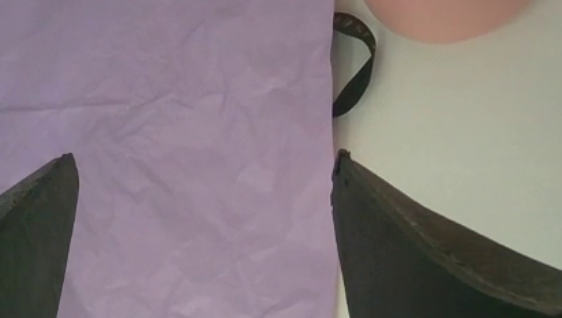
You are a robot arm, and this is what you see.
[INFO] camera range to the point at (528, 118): 37.2 centimetres
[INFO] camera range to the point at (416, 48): 41.5 centimetres
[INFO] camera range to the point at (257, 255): 42.6 centimetres
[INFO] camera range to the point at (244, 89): 46.0 centimetres
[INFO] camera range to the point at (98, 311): 47.3 centimetres
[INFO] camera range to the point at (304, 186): 41.7 centimetres
